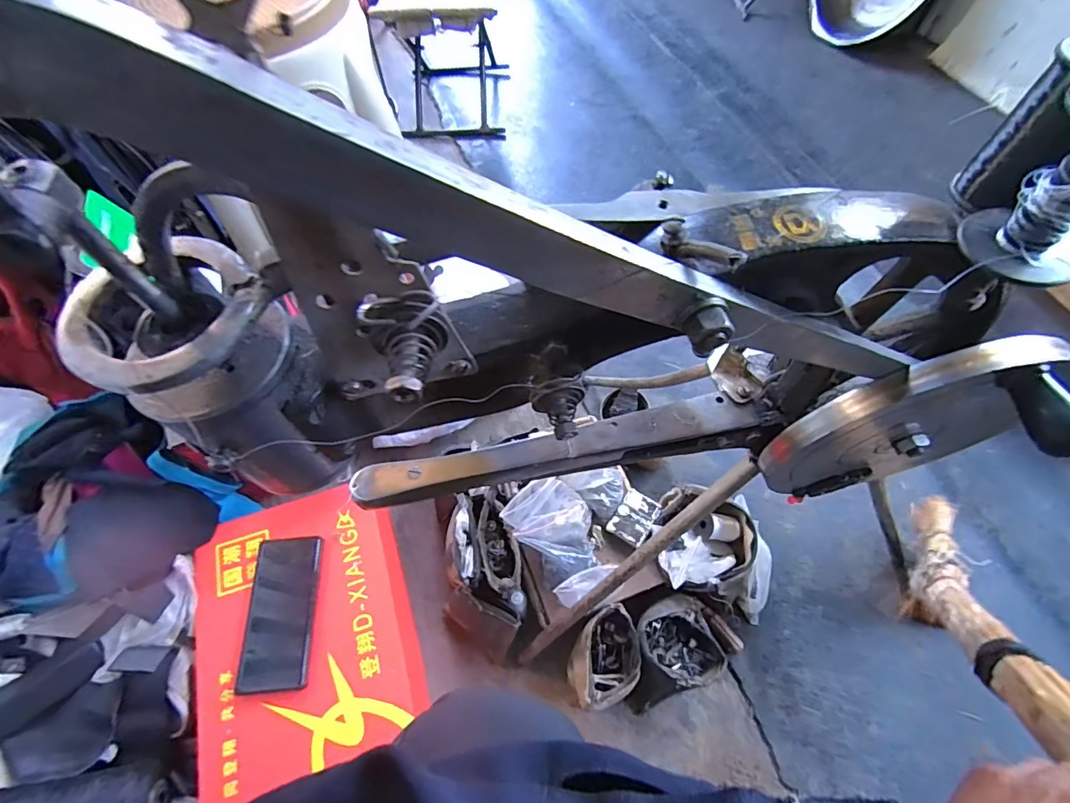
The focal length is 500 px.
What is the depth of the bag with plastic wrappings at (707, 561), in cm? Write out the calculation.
Edge pixels: (741, 495), (741, 615)
Real size across the line of sight ≈ 16.1 cm
Size in the image = 615 - 495 = 120 px
Depth = focal length · real size / size in the image = 500 · 16.1 / 120 = 67.1 cm
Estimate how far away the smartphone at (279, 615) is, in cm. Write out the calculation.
Edge pixels: (289, 538), (268, 693)
Real size across the line of sight ≈ 17.9 cm
Size in the image = √((289 - 268)² + (693 - 538)²) = 156 px
Depth = focal length · real size / size in the image = 500 · 17.9 / 156 = 57.4 cm
